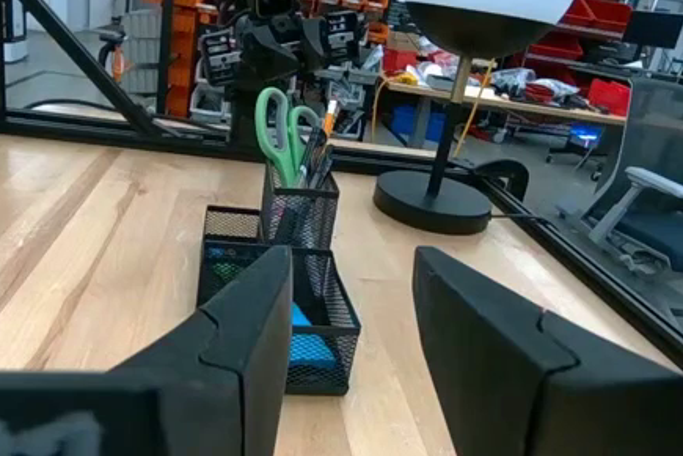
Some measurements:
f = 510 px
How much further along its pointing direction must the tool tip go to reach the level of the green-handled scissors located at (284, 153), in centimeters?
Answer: approximately 33.2 centimeters
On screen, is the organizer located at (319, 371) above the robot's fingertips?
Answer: no
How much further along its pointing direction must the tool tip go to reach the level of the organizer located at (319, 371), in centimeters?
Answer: approximately 16.8 centimeters
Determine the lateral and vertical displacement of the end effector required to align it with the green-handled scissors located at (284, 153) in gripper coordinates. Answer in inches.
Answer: left by 1.1 inches / down by 3.2 inches
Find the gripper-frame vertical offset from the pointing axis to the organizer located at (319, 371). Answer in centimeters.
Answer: down by 17.7 centimeters
